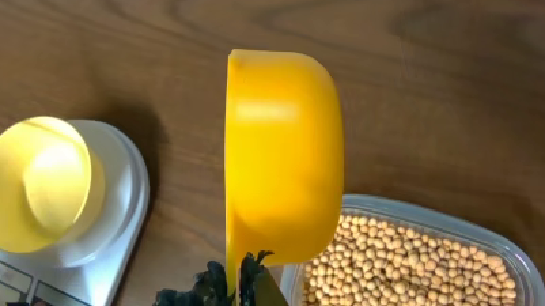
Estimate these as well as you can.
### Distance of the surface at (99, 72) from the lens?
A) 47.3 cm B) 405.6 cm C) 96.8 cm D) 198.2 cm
A

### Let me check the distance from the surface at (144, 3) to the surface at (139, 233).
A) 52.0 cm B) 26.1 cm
B

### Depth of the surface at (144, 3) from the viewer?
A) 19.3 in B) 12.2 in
A

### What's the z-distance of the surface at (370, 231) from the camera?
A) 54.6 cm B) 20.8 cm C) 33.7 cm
C

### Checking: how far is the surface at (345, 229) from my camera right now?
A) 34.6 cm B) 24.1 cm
A

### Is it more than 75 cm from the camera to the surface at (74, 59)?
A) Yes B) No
B

